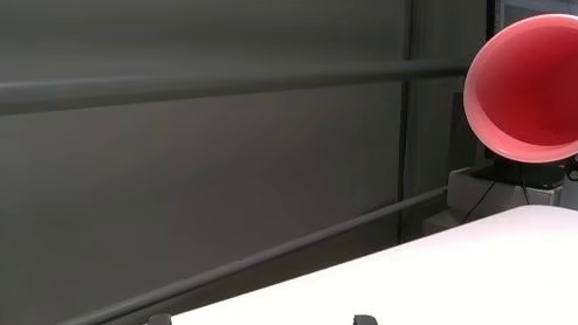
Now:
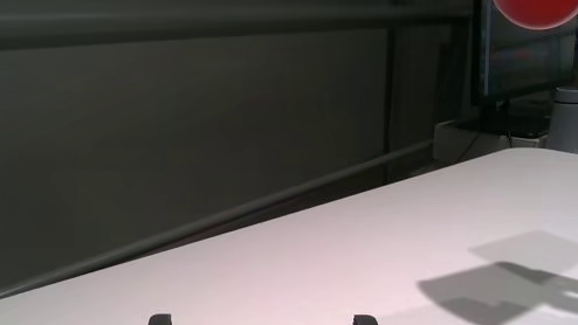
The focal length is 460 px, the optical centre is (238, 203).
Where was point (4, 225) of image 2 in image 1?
[27, 271]
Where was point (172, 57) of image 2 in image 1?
[193, 110]
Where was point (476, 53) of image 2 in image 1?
hidden
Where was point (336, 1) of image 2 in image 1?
[351, 54]
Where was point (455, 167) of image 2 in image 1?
[469, 225]
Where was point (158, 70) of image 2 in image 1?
[179, 123]
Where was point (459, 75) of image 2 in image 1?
hidden
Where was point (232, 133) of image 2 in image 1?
[249, 182]
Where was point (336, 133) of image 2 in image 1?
[351, 180]
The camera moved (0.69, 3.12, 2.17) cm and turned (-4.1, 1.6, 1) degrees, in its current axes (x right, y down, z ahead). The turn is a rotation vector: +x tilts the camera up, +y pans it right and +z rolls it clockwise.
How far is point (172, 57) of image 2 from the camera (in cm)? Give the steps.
Same point in image 1: (193, 110)
Lens distortion: small
With the camera's turn undone = (193, 110) rotated by (4.1, -1.6, -1) degrees = (177, 76)
Parallax in y = 76 − 57 = 19 px
Pixels from centre = 76 − 203 = -127 px
Depth = (focal length × move down − pixels from centre × move ahead) / parallax = (460 × 3.12 − (-127) × 2.17) / 19 = (1435.2 − (-275.59)) / 19 = 1710.79 / 19 = 90.0 cm
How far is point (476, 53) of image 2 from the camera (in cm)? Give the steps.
Same point in image 1: hidden, so can't triangulate
Estimated depth ≈ 94.3 cm
